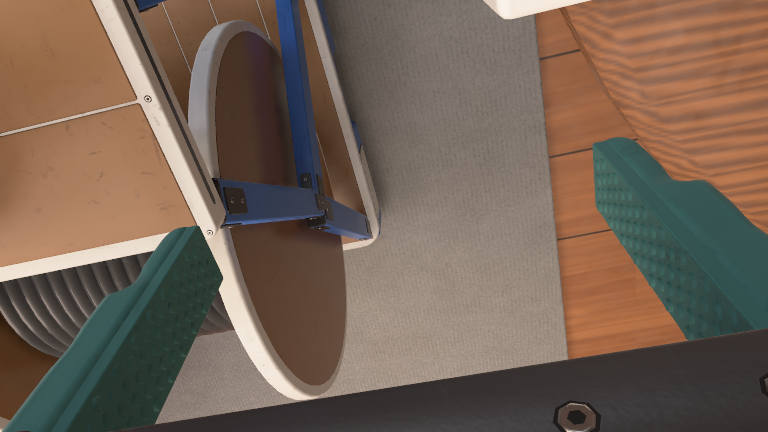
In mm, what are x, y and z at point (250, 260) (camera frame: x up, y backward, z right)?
(-51, -609, -152)

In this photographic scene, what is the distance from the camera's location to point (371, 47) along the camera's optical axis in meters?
1.161

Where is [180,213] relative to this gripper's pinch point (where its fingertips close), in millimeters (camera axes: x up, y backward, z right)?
(2, -278, -167)

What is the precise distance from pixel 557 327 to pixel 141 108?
1388 millimetres

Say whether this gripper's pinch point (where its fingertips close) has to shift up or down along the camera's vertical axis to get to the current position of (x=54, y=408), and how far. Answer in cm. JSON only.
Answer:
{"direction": "down", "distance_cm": 3.5}

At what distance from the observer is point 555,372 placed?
6.2 centimetres

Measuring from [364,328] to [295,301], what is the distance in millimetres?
842

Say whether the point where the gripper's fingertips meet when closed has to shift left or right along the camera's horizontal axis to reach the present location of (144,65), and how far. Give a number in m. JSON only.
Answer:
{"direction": "left", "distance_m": 0.172}

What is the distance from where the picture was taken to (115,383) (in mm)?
107

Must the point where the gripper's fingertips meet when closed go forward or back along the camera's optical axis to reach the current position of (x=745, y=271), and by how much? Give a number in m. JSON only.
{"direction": "back", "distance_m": 0.067}

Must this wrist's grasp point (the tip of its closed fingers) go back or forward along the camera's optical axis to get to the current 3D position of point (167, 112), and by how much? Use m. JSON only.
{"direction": "forward", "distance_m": 0.243}

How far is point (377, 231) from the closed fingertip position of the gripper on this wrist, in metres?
1.078

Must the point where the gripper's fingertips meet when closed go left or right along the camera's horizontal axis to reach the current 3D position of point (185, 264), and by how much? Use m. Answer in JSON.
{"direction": "left", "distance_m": 0.056}

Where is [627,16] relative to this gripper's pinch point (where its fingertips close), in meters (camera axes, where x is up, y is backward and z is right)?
(0.142, -0.229, 0.171)

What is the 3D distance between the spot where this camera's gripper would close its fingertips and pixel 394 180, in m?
1.167

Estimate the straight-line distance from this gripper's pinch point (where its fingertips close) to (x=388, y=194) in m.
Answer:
1.184

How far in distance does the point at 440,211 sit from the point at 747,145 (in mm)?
942

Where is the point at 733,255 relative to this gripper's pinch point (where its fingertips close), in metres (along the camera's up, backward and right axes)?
(-0.007, 0.063, 0.056)

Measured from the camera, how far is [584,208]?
53.57 inches

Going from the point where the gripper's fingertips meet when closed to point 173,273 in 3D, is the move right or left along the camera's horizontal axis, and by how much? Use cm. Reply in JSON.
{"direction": "left", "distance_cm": 5.6}
